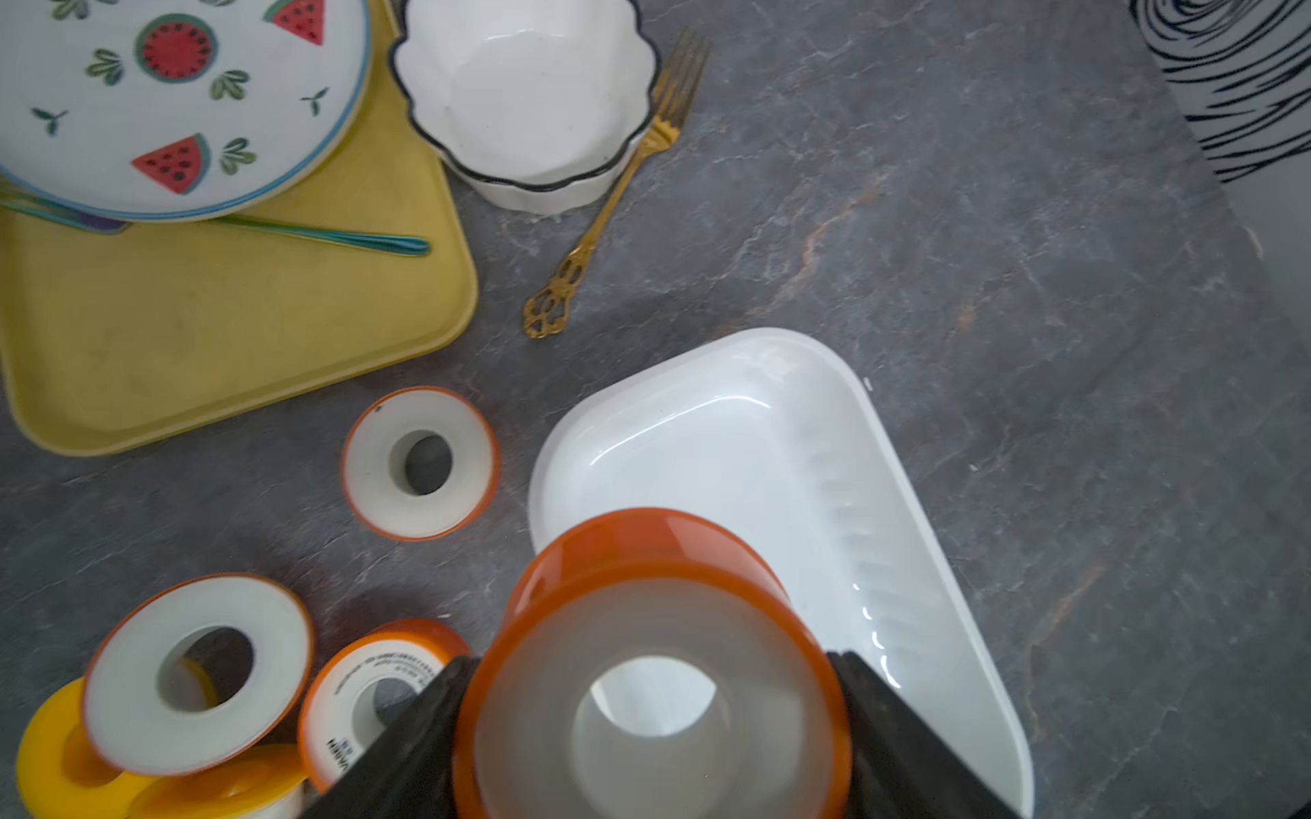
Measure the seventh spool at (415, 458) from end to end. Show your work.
Actual span ≈ 7.1 cm
Edges: (381, 398), (456, 528)
Apparent span = √((456 - 381)² + (528 - 398)²) = 150 px
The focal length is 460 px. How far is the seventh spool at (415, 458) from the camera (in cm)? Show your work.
Distance = focal length × actual span / apparent span = 460 × 7.1 / 150 = 21.8 cm
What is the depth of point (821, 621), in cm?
25.8
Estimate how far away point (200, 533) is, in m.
0.232
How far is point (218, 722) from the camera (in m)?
0.189
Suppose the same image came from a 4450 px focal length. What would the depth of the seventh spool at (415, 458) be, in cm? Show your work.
Distance = focal length × actual span / apparent span = 4450 × 7.1 / 150 = 210.6 cm
